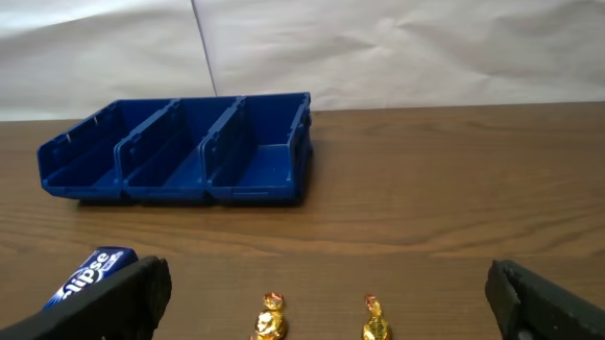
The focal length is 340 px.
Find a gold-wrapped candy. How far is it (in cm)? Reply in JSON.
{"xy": [269, 323], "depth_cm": 24.7}
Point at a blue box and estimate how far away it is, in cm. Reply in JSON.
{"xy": [177, 161], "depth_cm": 46.1}
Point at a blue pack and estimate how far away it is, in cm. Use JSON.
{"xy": [110, 258], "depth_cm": 30.1}
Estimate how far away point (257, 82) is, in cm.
58.8
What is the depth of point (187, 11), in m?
0.54
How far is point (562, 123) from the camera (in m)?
0.50
